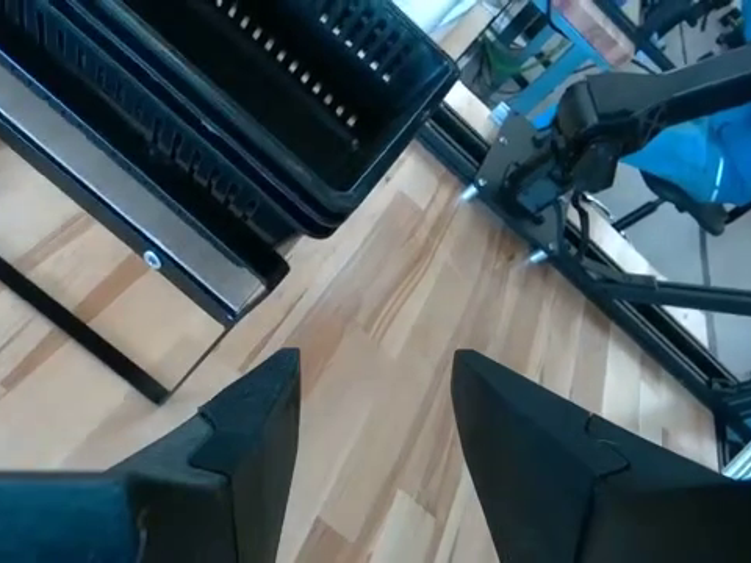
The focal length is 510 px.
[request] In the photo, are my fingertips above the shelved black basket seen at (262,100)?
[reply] no
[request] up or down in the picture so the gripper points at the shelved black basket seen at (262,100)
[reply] up
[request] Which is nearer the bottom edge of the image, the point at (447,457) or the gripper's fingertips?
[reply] the point at (447,457)
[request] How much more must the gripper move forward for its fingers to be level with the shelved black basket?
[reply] 0.132 meters
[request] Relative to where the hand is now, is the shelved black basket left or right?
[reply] left
